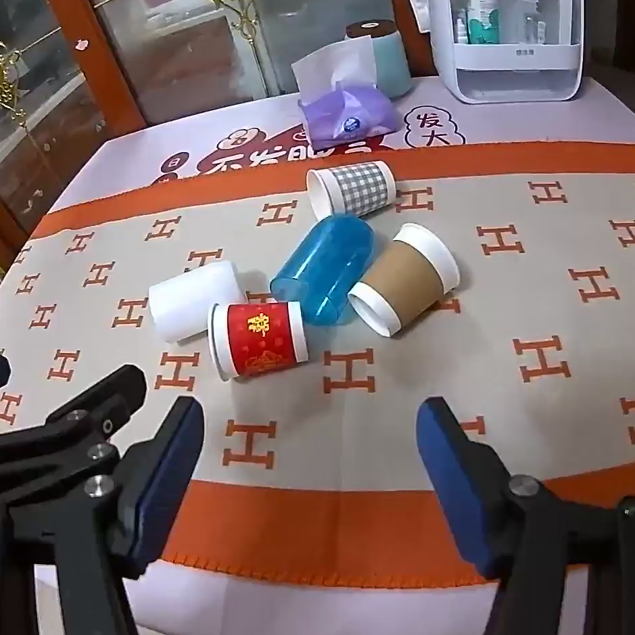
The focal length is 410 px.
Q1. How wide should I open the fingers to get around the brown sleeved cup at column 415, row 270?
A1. Best guess: 6.1 cm.

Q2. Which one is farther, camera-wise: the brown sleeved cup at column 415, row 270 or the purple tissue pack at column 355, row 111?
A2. The purple tissue pack is deeper.

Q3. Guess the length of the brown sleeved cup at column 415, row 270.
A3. Probably 10.1 cm.

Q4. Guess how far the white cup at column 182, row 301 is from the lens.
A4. 39.1 cm from the camera.

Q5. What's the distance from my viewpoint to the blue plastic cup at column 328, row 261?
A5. Somewhere near 37.3 cm.

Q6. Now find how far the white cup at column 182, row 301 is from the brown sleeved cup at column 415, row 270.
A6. 22.1 cm

